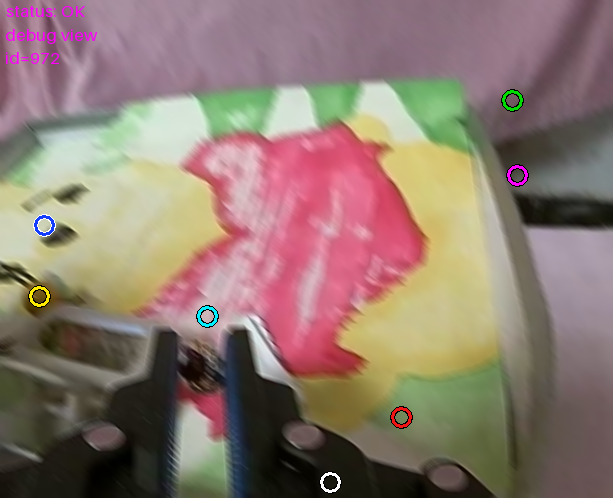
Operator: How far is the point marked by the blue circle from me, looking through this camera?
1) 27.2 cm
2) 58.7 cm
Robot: 1
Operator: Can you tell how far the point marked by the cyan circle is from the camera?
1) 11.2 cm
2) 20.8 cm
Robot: 2
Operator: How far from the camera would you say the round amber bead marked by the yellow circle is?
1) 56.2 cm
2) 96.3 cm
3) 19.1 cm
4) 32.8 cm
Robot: 3
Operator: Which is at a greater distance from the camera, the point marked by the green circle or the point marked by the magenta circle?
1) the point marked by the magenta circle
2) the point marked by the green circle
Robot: 1
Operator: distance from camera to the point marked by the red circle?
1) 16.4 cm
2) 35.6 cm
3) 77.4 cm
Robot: 1
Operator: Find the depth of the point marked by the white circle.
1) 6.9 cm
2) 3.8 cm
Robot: 1
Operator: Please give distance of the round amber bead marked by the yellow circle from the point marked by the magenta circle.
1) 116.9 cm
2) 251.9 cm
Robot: 1
